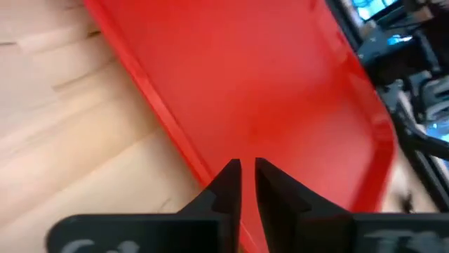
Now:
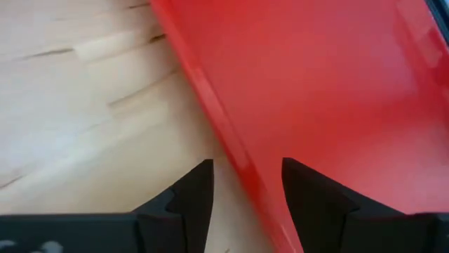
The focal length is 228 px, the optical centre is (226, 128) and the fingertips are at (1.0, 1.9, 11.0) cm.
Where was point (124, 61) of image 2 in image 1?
[65, 53]
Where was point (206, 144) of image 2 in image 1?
[144, 119]
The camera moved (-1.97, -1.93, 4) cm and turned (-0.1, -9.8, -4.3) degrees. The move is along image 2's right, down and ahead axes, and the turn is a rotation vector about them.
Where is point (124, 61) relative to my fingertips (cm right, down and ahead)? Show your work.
Same point in image 1: (65, 53)
Lens distortion: small
Without the rotation = (65, 53) rotated by (0.1, 9.8, 4.3) degrees = (123, 50)
Parallax in y = 50 − 61 = -11 px
Pixels from centre = 50 − 128 = -78 px
Depth = (focal length × move down − pixels from centre × move ahead) ÷ parallax = (228 × (-1.93) − (-78) × 4) ÷ (-11) = (-440.04 − (-312)) ÷ (-11) = -128.04 ÷ (-11) = 11.6 cm
Right of the camera = (x − centre x) × depth ÷ focal length = (124 − 226) × 11.6 ÷ 228 = -5.2 cm
Down from the camera = (y − centre y) × depth ÷ focal length = (61 − 128) × 11.6 ÷ 228 = -3.4 cm
From the fingertips = (right, down, depth) − fingertips = (-5.2, -3.4, 11.6) − (1.0, 1.9, 11.0) = (-6.2, -5.3, 0.6) cm
Would the fingertips close on that exact spot? no
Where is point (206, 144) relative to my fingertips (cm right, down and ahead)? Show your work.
Same point in image 1: (144, 119)
Lens distortion: small
Without the rotation = (144, 119) rotated by (0.1, 9.8, 4.3) degrees = (187, 115)
Parallax in y = 115 − 144 = -29 px
Pixels from centre = 115 − 128 = -13 px
Depth = (focal length × move down − pixels from centre × move ahead) ÷ parallax = (228 × (-1.93) − (-13) × 4) ÷ (-29) = (-440.04 − (-52)) ÷ (-29) = -388.04 ÷ (-29) = 13.4 cm
Right of the camera = (x − centre x) × depth ÷ focal length = (206 − 226) × 13.4 ÷ 228 = -1.2 cm
Down from the camera = (y − centre y) × depth ÷ focal length = (144 − 128) × 13.4 ÷ 228 = 0.9 cm
From the fingertips = (right, down, depth) − fingertips = (-1.2, 0.9, 13.4) − (1.0, 1.9, 11.0) = (-2.2, -1.0, 2.4) cm
Would the fingertips close on that exact spot? no
